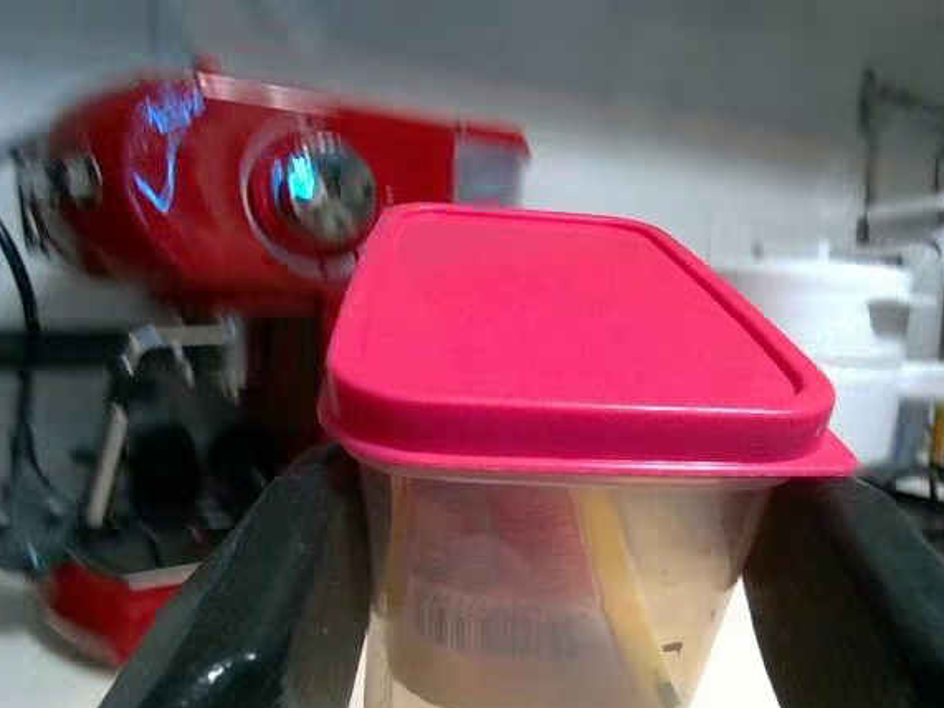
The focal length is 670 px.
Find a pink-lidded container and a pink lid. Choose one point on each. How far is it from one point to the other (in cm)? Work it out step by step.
Pink-lidded container: at (571, 417), depth: about 7.1 cm
Pink lid: at (508, 339), depth: about 8.7 cm
Difference in the image plane: about 1.2 cm
Depth difference = 8.7 - 7.1 = 1.6 cm
Total distance = sqrt(difference in the image plane^2 + depth difference^2) = sqrt(1.2^2 + 1.6^2) = 2.0 cm
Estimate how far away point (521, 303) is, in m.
0.103
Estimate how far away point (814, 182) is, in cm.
86.9
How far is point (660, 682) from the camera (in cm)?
10.6
